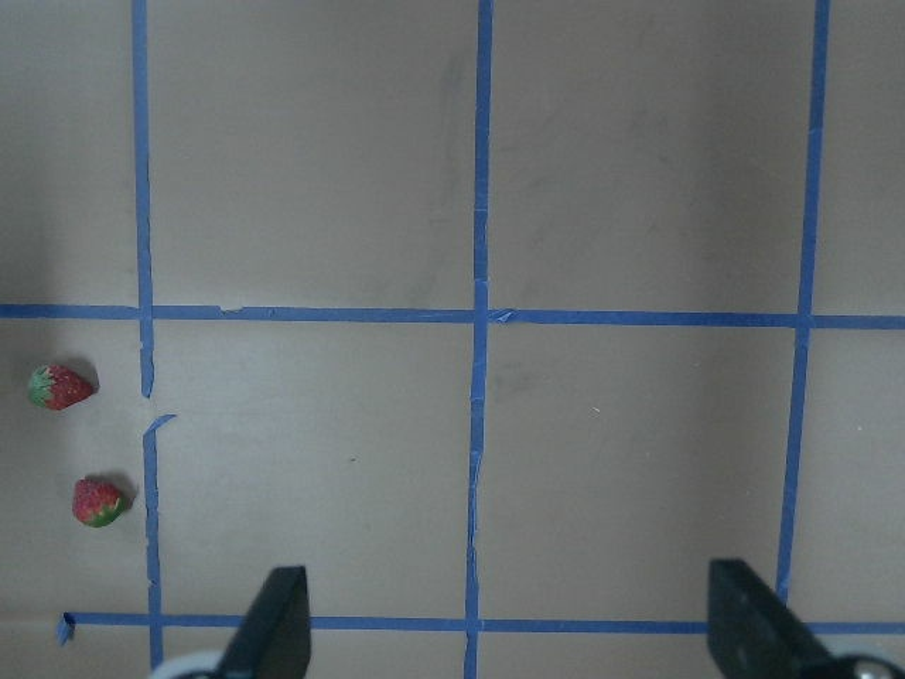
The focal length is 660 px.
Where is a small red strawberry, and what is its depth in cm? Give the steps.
Position in the image: (54, 388)
Endpoints: (61, 365), (61, 409)
Span in the image = 409 - 365 = 44 px
Actual span ≈ 3.1 cm
Depth = focal length * actual span / span in the image = 660 * 3.1 / 44 = 46.5 cm
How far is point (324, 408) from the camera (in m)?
0.49
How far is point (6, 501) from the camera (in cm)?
49.5
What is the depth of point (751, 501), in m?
0.49
